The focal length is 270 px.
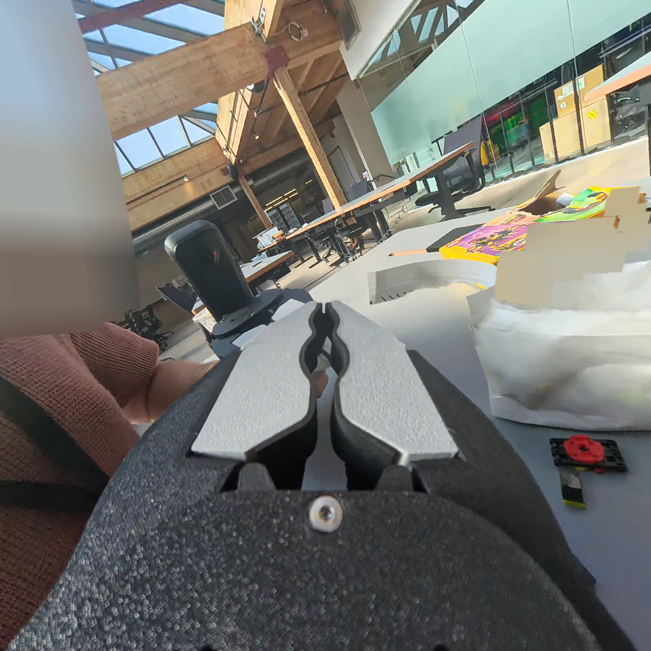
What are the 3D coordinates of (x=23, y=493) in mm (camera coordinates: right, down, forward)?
(-184, 102, 166)

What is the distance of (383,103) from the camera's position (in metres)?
4.490

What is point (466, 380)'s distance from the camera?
0.791 ft

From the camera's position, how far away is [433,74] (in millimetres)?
3655

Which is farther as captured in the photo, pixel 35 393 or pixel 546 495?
pixel 35 393

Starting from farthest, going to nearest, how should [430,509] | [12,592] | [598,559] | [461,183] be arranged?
[461,183] → [12,592] → [598,559] → [430,509]

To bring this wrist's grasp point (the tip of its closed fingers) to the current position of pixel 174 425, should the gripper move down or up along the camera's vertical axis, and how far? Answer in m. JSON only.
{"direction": "down", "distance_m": 0.035}

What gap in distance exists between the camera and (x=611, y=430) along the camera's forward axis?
0.154 metres

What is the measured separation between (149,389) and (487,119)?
4.732 meters

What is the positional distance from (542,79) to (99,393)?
4.519m

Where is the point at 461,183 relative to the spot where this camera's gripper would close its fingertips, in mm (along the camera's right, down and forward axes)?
(1296, -1343, 2456)

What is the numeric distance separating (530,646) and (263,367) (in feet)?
0.245

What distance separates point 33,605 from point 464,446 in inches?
9.55

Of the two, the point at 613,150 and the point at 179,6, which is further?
the point at 179,6

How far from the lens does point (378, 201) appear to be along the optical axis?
2.823 m

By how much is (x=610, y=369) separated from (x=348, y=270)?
0.673 meters

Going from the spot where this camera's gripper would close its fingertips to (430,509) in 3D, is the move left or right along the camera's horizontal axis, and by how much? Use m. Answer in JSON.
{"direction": "right", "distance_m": 0.020}

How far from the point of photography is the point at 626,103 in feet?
9.113

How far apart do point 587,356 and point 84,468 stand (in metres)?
0.331

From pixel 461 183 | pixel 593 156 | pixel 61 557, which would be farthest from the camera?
pixel 593 156

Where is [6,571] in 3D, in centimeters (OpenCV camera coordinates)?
(-17.1, 13.2, 14.6)

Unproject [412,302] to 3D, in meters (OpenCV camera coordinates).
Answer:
(0.133, -0.035, 0.419)

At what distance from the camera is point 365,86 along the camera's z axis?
4.579 meters

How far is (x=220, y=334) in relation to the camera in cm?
22.8

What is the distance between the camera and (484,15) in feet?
9.610

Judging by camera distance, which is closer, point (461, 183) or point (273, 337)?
point (273, 337)

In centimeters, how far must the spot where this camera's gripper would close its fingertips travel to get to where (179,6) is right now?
659.6
